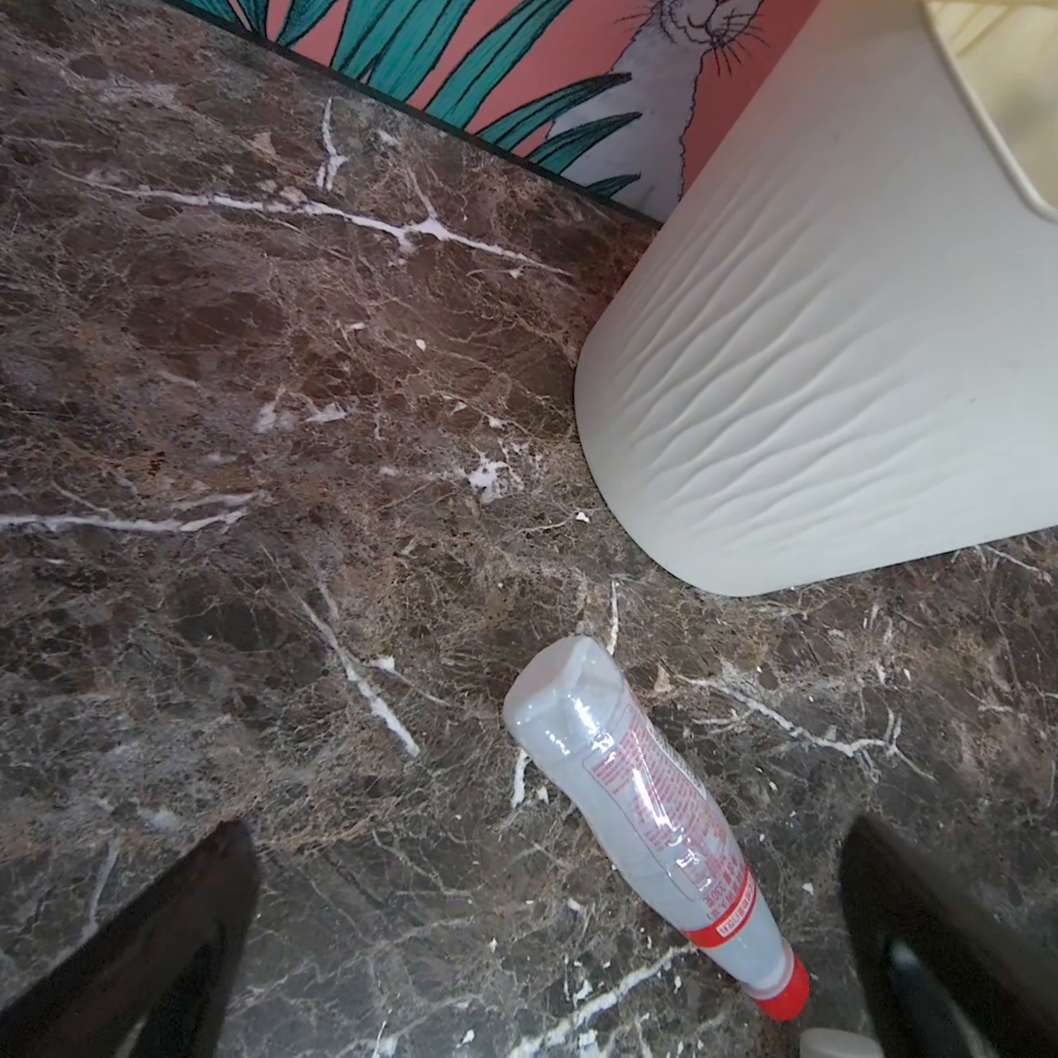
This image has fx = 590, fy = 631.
Q1. Estimate the actual length of the bottle near x=575, y=718. In meters, please. Answer in JSON.
A1. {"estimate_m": 0.206}

Q2. The bottle near x=575, y=718 — how wide is it in reality in meters? Answer in JSON.
A2. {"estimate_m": 0.052}

